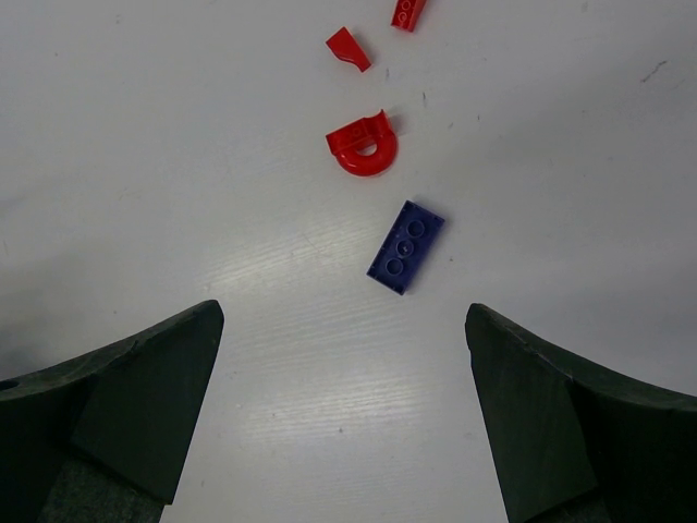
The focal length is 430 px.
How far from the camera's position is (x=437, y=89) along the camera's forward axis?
320mm

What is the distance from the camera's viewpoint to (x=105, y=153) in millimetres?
412

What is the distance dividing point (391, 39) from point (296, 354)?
262 mm

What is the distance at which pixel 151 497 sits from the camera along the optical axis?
0.102 metres

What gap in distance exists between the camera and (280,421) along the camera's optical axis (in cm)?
36.0

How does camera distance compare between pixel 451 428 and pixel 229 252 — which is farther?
pixel 229 252

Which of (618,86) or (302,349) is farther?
(302,349)

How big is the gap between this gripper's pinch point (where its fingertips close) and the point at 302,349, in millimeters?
216

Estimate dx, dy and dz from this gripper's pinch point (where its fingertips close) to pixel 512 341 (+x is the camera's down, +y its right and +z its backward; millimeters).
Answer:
(2, 43, 45)

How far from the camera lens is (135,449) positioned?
3.74 inches

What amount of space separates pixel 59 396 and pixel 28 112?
0.501m

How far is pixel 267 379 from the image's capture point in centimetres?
36.3

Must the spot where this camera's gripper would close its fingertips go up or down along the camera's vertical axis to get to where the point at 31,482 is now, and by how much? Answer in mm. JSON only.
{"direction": "down", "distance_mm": 17}

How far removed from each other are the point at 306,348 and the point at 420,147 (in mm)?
184

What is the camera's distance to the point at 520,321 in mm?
305

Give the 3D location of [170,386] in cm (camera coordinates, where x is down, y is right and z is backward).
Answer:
(3.3, -4.9, -11.2)

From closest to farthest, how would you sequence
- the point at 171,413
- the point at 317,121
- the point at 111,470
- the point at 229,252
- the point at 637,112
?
the point at 111,470
the point at 171,413
the point at 637,112
the point at 317,121
the point at 229,252

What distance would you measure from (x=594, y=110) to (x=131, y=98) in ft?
1.299

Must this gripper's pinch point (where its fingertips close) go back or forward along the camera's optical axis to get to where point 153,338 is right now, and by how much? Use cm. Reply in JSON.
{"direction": "back", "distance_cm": 4.3}

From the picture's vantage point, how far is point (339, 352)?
0.345m

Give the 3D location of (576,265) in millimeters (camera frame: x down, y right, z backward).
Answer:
(4, 152, -294)

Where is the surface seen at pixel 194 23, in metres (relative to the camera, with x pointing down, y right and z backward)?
(-0.212, -0.146, -0.381)

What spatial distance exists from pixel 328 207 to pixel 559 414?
11.14 inches

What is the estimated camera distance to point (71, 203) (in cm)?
42.5

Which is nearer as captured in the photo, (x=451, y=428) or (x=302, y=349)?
(x=451, y=428)

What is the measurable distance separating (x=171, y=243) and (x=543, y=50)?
13.45 inches

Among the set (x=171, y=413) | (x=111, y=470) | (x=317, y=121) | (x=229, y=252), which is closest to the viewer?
(x=111, y=470)
